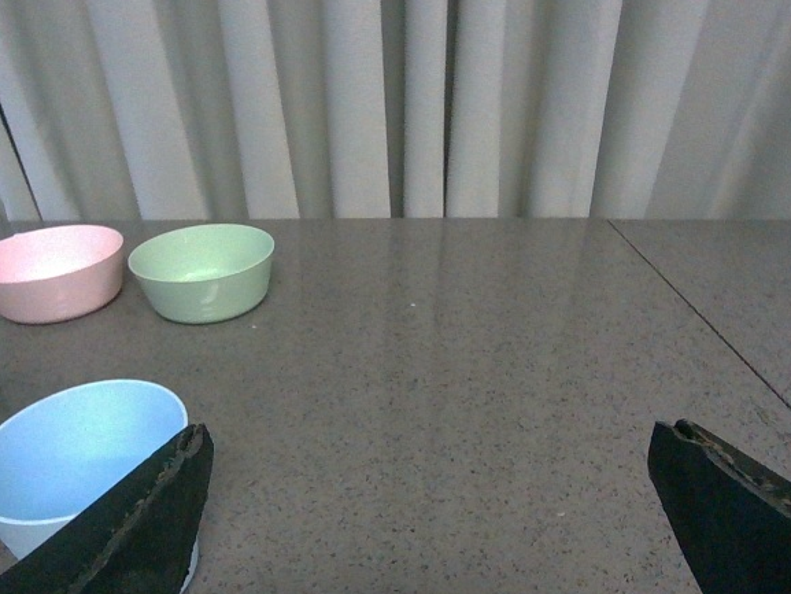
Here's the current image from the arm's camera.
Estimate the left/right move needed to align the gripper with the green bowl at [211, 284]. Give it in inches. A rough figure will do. It comes to 5 in left.
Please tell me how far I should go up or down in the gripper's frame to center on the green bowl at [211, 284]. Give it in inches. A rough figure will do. You'd move 5 in down.
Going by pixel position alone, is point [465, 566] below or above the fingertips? Point [465, 566] appears below the fingertips in the photo.
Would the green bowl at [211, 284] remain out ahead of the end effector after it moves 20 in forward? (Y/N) N
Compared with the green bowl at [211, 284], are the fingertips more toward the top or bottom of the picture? The fingertips are nearer the bottom of the picture than the green bowl at [211, 284].
